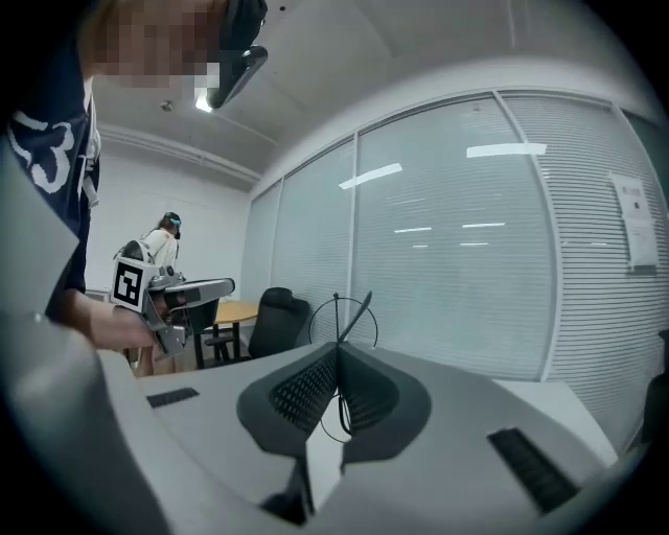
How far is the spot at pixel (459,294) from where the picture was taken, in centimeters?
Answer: 60.9
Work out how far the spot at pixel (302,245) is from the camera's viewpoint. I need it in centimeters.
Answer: 136.8
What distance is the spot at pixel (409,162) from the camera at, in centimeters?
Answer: 80.3
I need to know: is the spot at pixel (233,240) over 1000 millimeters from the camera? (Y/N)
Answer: Y.
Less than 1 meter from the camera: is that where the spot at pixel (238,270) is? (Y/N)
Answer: N.
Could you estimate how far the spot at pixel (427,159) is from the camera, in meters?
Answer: 0.733
